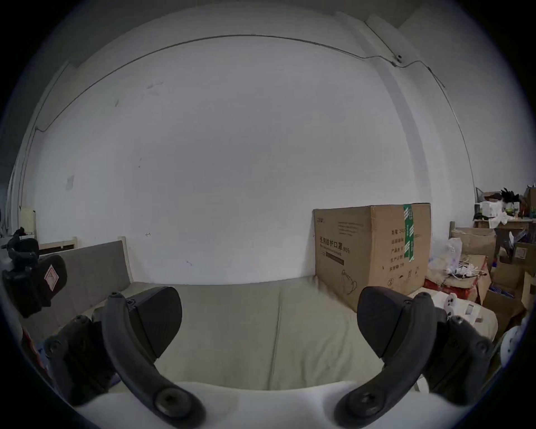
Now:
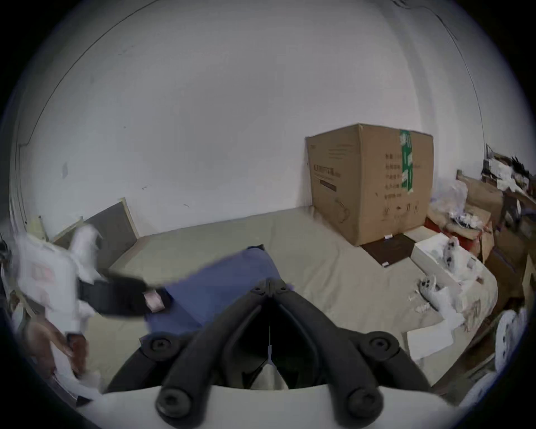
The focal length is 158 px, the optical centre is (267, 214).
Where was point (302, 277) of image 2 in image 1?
[316, 348]
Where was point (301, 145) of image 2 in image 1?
[307, 217]
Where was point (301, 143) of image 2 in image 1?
[308, 215]
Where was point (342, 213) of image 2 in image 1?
[349, 285]
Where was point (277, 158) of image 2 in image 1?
[285, 229]
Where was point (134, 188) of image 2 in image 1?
[136, 231]
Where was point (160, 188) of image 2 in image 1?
[164, 239]
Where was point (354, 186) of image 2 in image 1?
[363, 262]
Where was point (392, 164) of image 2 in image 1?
[397, 239]
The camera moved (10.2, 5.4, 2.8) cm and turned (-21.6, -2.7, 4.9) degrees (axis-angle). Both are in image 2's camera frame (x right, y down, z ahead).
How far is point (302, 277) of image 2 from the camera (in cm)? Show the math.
Same point in image 1: (316, 348)
Lens distortion: too large to triangulate
Estimated depth ≈ 50.8 cm
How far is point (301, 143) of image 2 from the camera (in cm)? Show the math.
Same point in image 1: (308, 215)
Lens distortion: too large to triangulate
Estimated depth ≈ 100.8 cm
